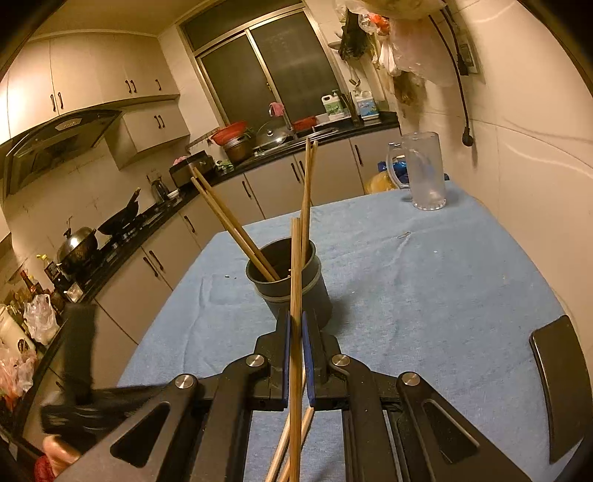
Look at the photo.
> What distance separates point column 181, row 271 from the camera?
123.2 centimetres
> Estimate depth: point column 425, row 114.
68.5 centimetres
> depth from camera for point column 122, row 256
86.6 centimetres
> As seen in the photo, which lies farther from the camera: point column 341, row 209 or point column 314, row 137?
point column 314, row 137
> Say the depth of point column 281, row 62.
143.4 centimetres
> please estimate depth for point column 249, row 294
38.5 centimetres
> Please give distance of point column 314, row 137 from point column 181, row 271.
116.4 centimetres
